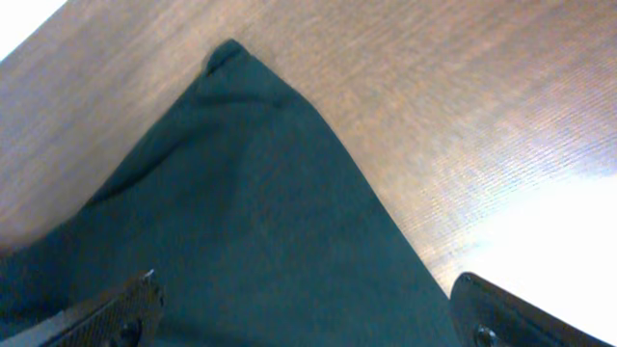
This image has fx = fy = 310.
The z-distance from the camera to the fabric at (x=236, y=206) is 0.276 m.
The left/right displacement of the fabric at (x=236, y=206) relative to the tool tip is 0.062 m left.
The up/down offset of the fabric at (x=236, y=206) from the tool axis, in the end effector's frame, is 0.071 m down.
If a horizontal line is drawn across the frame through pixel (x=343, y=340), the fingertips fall above it.
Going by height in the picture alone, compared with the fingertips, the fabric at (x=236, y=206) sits higher.
